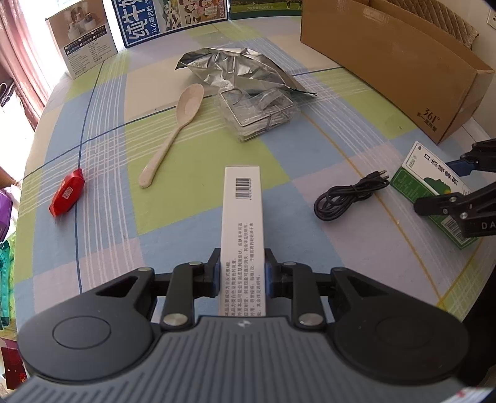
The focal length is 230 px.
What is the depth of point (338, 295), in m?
0.077
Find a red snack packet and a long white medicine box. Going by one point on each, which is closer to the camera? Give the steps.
Red snack packet: pixel (67, 194), depth ~ 19.1 cm
Long white medicine box: pixel (242, 223), depth ~ 13.9 cm
Comparison: 13.9 < 19.1
Closer to the camera: long white medicine box
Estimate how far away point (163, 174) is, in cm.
21.9
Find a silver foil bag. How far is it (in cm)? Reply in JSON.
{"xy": [236, 67], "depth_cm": 25.7}
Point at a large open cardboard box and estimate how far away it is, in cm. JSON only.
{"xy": [403, 62], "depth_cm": 21.4}
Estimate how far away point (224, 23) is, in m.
0.466
